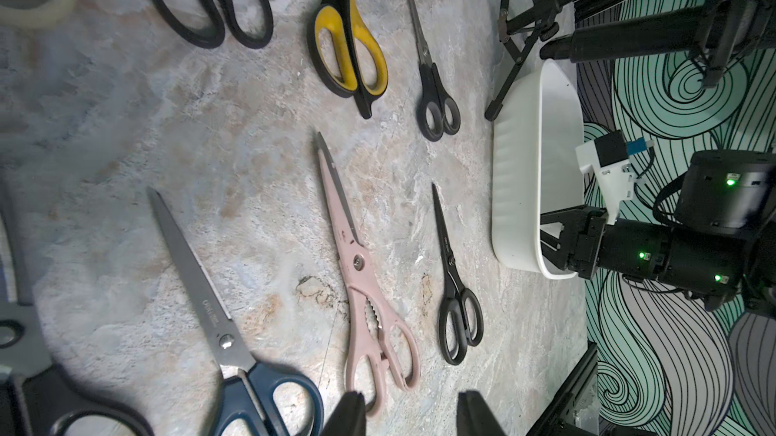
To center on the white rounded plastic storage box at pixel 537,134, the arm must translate right.
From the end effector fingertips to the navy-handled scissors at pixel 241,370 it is 12 cm.
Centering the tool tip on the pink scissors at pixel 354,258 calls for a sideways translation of 4 cm to the left.
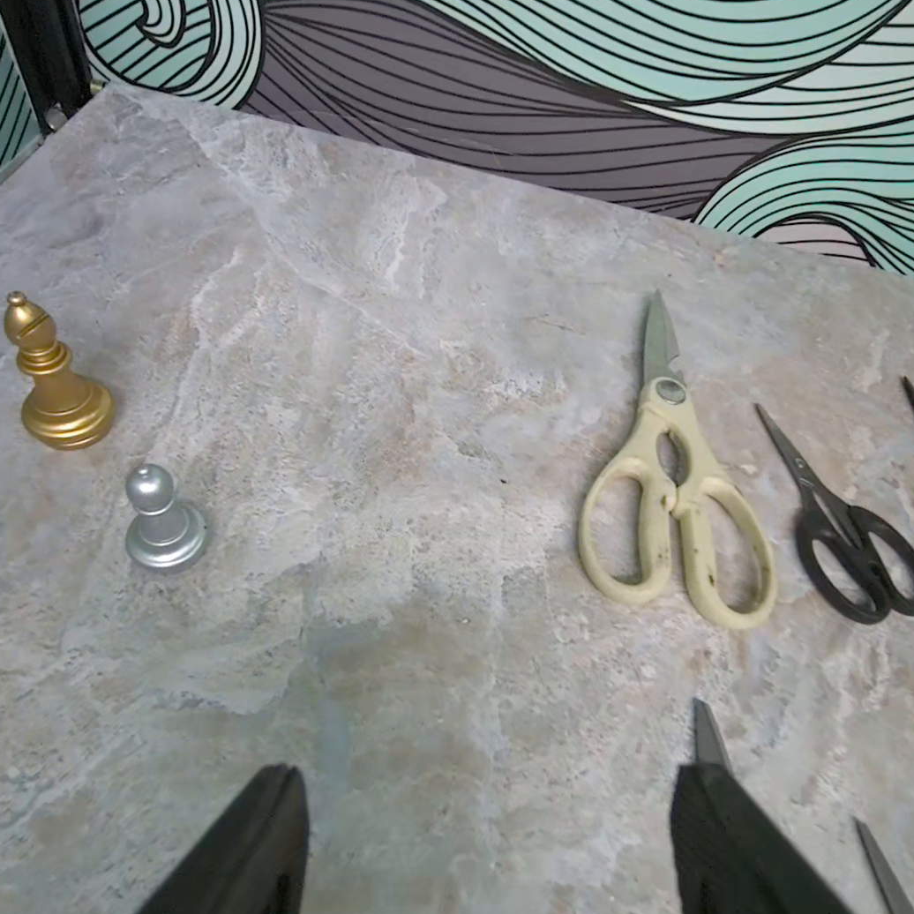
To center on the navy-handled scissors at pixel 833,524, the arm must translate right.
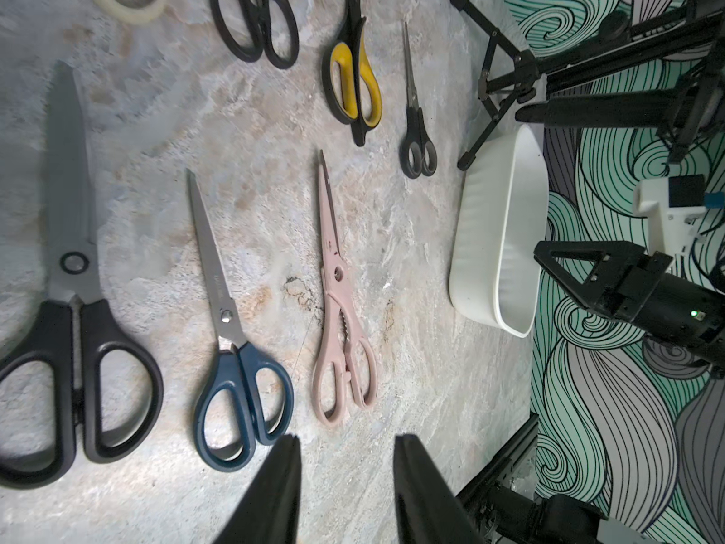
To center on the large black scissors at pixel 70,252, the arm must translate left.
